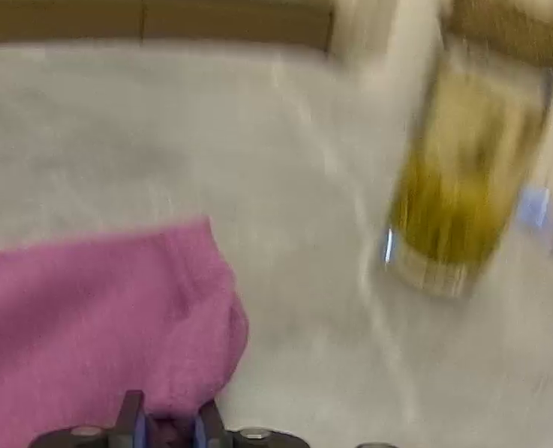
Prompt: Is the gap between the camera and the grey marble table at 15,139 smaller than 90 centimeters? True or false?
Response: true

Prompt: Hey, which is nearer the camera, the surface at 493,156 or the surface at 82,33?
Response: surface at 493,156

Prompt: 20 centimeters — is the surface at 521,174 closer than that to the camera? True or false?
Response: false

Prompt: Depth check: which is nearer the camera, the surface at 250,415 or the surface at 334,191?
Response: surface at 250,415

Prompt: Camera-to-surface at 400,275 range? I need it in cm. Just the number.
Response: 28.9

Prompt: What's the distance from my viewpoint to the surface at 166,106? I need it in cm. Just the number.
Response: 43.8

Prompt: Kindly provide the distance between the surface at 493,156 and the grey marble table at 15,139. I need it in cm. Just the number.
Response: 29.2

